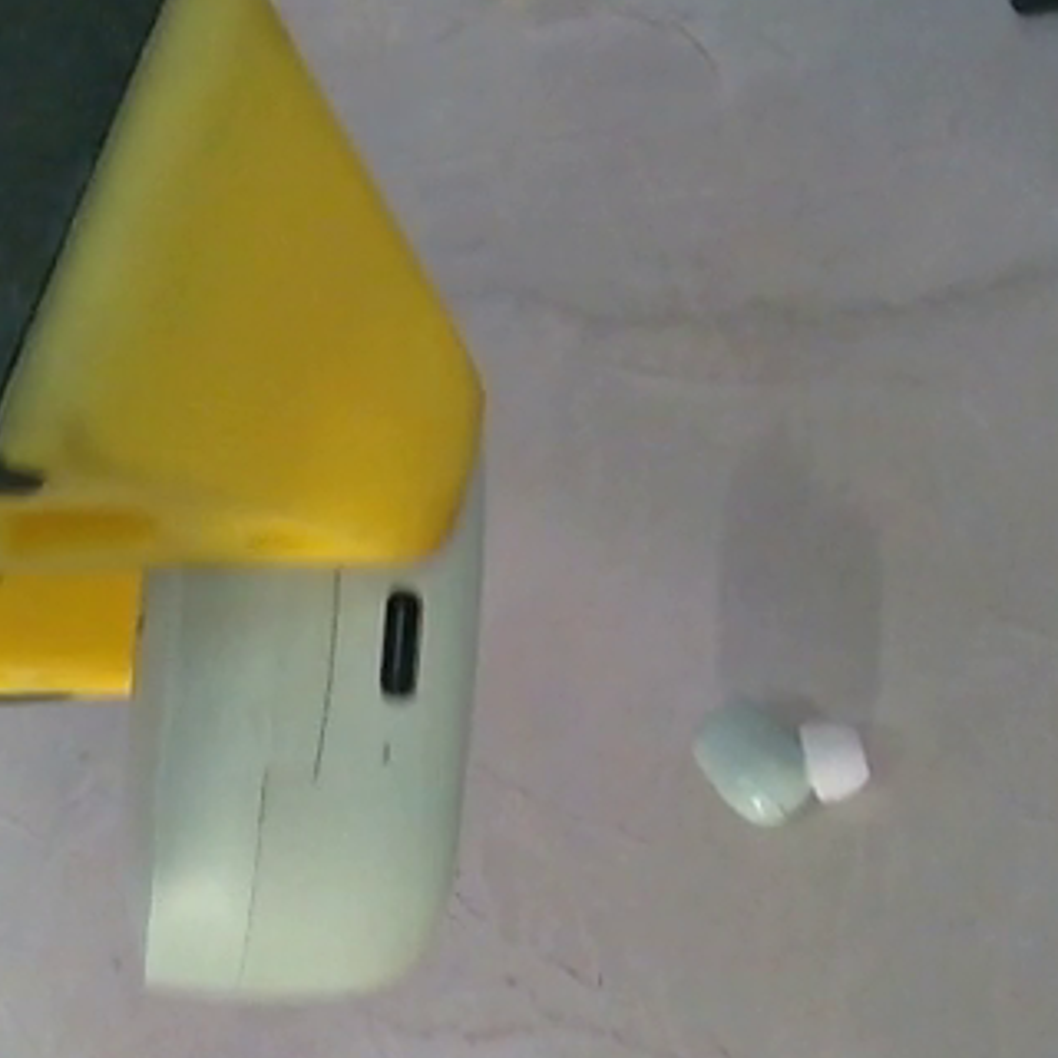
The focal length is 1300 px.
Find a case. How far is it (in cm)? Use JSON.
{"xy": [302, 781], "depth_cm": 9.8}
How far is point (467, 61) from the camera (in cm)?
35.4
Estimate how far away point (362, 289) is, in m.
0.089
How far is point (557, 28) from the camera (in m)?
0.335
